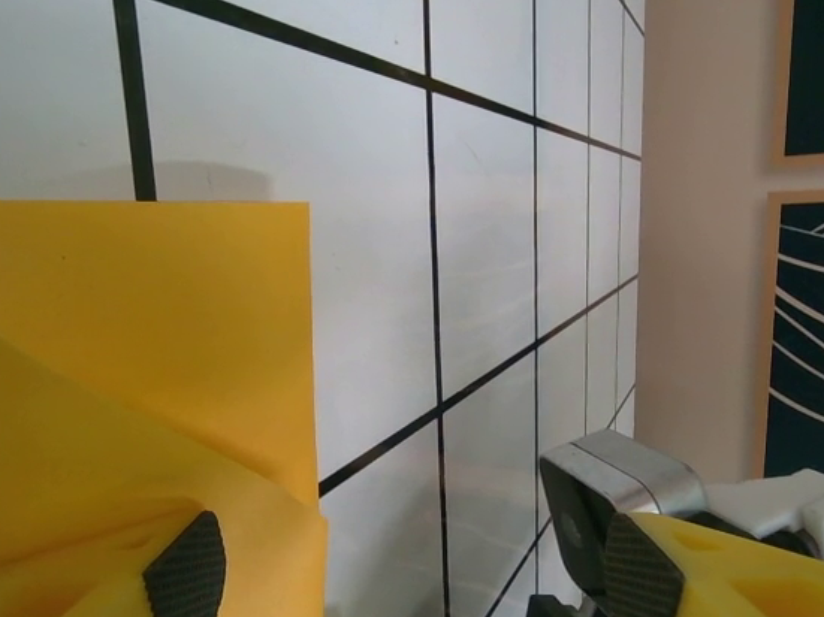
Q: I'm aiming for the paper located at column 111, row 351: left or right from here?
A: Relative to my fingers, the paper located at column 111, row 351 is on my left.
